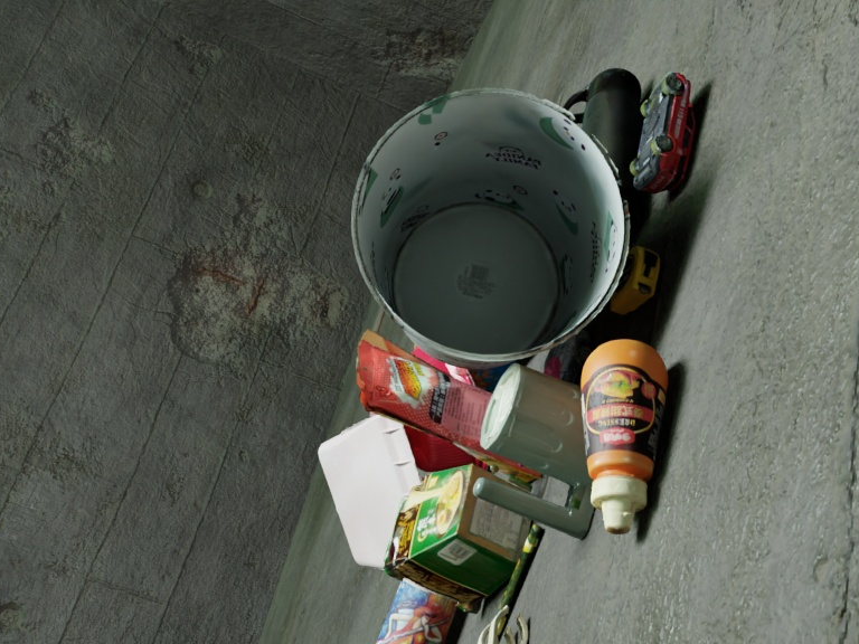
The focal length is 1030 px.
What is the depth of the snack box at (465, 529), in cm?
100.8
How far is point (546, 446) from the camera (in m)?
0.816
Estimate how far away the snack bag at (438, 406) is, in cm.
102.5
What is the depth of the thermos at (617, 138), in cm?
109.0
